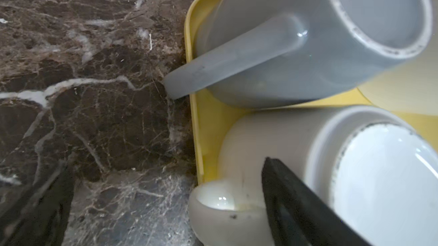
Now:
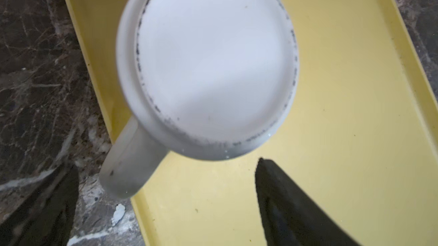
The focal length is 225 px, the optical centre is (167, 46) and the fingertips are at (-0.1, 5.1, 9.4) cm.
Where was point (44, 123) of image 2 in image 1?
[140, 236]
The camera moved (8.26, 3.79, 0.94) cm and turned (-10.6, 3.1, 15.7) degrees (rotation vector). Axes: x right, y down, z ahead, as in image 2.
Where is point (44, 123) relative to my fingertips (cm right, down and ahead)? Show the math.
In image 1: (140, 236)
Lens distortion: small
With the camera's turn undone = (140, 236) rotated by (10.6, -3.1, -15.7) degrees = (173, 176)
Disparity in x = 173 - 44 = 129 px
Pixels from centre = 173 - 167 = 6 px
Depth = (focal length × move right - pixels from centre × move ahead) / disparity = (225 × 8.26 - 6 × 0.94) / 129 = (1858.5 - 5.64) / 129 = 1852.86 / 129 = 14.4 cm
Right of the camera ≈ -7.9 cm
Down from the camera ≈ 4.6 cm
Offset = (right, down, depth) - fingertips = (-7.9, 4.6, 14.4) - (-0.1, 5.1, 9.4) = (-7.8, -0.5, 5.0) cm
Between the fingers? no
